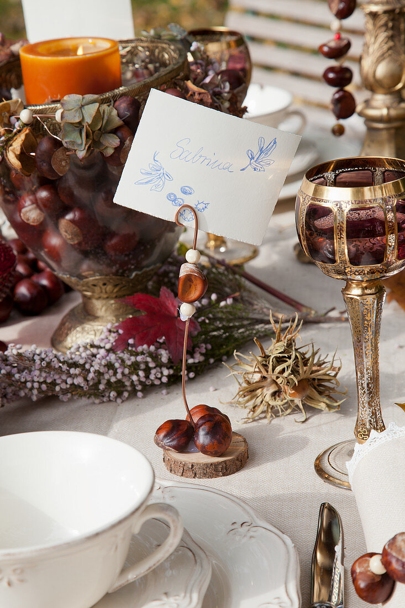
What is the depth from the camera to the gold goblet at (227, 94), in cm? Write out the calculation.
Edges: (218, 26), (226, 262)
Real size across the view ≈ 21.4 cm
Apparent size = √((226 - 218)² + (262 - 26)²) = 236 px
Focal length ≈ 1430 px
Distance from the camera = focal length · real size / apparent size = 1430 · 21.4 / 236 = 129.7 cm
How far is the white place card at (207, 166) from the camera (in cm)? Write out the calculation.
Edges: (131, 146), (279, 195)
Real size across the view ≈ 10.1 cm
Apparent size = √((279 - 131)² + (195 - 146)²) = 156 px
Distance from the camera = focal length · real size / apparent size = 1430 · 10.1 / 156 = 92.6 cm
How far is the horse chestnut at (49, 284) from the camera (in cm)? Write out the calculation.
Edges: (35, 273), (57, 301)
Real size across the view ≈ 3.0 cm
Apparent size = √((57 - 35)² + (301 - 273)²) = 36 px
Distance from the camera = focal length · real size / apparent size = 1430 · 3.0 / 36 = 119.2 cm
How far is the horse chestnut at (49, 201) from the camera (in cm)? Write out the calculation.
Edges: (41, 186), (57, 216)
Real size across the view ≈ 2.5 cm
Apparent size = √((57 - 41)² + (216 - 186)²) = 34 px
Distance from the camera = focal length · real size / apparent size = 1430 · 2.5 / 34 = 105.1 cm
